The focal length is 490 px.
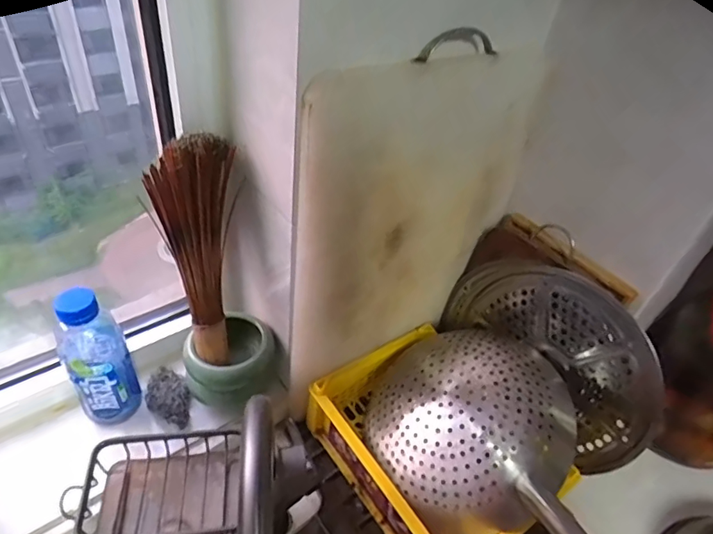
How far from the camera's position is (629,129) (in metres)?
0.506

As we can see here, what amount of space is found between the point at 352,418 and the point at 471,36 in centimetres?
51.2

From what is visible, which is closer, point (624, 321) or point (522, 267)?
point (624, 321)

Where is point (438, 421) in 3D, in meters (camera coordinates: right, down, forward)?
(0.095, 0.180, 0.573)

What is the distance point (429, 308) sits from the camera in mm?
744

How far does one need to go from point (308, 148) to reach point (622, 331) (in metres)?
0.419

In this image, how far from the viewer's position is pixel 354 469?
2.165 feet

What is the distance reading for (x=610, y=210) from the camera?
704 millimetres

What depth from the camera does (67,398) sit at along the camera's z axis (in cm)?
65.0

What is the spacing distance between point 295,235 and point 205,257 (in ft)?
0.397

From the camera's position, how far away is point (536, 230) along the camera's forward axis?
0.661 meters

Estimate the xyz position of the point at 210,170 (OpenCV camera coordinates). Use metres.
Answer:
(-0.155, -0.102, 0.522)

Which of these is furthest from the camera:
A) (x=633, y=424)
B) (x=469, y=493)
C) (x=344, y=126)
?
(x=633, y=424)

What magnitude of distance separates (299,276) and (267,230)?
2.76 inches

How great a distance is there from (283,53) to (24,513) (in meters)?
0.596

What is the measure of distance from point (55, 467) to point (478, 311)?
1.947 feet

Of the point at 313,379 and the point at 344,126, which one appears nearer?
the point at 344,126

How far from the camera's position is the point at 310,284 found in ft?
1.840

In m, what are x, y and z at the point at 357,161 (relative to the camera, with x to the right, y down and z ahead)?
(0.001, -0.104, 0.482)

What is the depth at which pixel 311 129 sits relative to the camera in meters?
0.431

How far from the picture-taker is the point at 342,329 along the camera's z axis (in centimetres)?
64.2

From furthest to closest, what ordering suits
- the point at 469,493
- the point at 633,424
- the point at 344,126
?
the point at 633,424
the point at 469,493
the point at 344,126

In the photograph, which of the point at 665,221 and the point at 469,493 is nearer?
the point at 469,493
